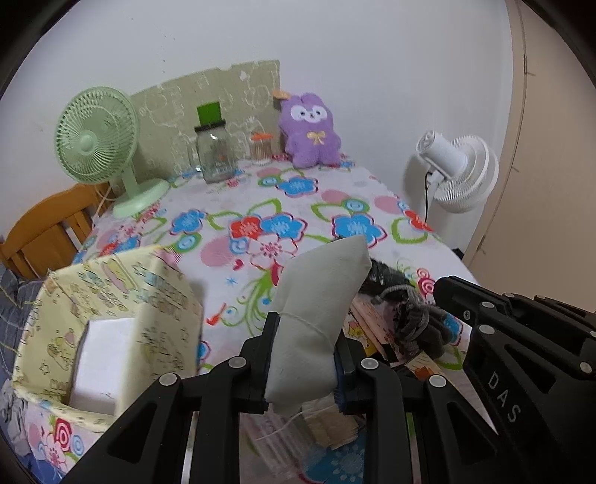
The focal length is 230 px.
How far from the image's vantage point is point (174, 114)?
1.468 ft

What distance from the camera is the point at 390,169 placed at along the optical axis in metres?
0.724

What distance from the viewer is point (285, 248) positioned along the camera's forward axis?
30.3 cm

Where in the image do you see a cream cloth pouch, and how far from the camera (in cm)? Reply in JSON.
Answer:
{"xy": [320, 282], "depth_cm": 9.5}

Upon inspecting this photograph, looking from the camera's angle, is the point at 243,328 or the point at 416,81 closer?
the point at 243,328

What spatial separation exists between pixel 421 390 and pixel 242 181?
19.48 inches

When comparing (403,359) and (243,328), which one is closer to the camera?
(403,359)

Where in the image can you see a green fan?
(95, 137)

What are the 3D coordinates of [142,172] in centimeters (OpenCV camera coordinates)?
(-46.2, -25.7, 51.8)

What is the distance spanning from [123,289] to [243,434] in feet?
0.577

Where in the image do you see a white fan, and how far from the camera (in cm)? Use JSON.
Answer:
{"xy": [457, 167], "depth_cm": 53.8}

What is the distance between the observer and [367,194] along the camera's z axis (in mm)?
403

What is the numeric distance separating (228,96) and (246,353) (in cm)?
61.7

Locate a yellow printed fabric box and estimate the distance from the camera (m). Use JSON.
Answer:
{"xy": [167, 294], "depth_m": 0.157}

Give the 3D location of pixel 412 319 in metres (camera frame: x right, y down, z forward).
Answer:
(0.094, 0.049, 0.171)

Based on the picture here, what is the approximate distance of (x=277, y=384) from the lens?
0.226 feet

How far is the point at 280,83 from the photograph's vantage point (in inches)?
18.42

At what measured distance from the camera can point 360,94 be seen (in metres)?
0.525

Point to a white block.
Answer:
(104,365)

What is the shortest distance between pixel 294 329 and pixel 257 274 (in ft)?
0.634

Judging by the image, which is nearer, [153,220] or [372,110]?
[153,220]

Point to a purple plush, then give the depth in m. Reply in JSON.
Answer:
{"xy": [310, 130], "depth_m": 0.466}

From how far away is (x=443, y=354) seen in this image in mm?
180
